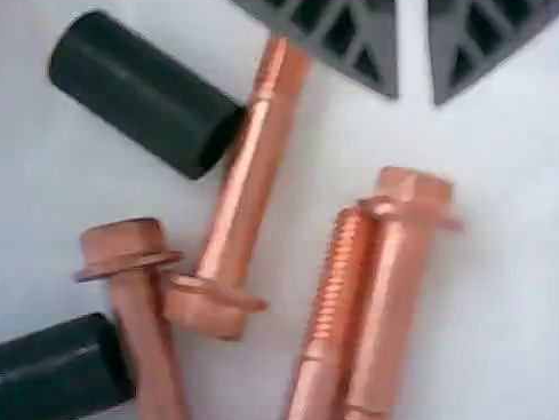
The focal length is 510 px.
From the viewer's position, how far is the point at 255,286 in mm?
231

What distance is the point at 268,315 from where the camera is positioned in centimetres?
23.1

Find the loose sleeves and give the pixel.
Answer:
(143, 93)

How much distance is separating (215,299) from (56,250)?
7.9 cm

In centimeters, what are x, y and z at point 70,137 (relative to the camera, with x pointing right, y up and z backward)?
(-9.1, 3.1, -22.1)

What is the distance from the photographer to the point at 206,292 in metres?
0.198

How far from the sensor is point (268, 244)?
0.757 feet

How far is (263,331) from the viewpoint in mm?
231

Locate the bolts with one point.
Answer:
(240,181)

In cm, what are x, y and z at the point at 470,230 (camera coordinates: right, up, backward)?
(8.6, -0.9, -23.9)

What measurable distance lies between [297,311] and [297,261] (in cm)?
2.3

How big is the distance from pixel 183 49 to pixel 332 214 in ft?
0.322

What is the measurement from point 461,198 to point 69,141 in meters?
0.176

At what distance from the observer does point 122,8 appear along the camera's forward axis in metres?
0.222

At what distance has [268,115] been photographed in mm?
207

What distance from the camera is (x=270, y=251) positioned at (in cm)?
23.1
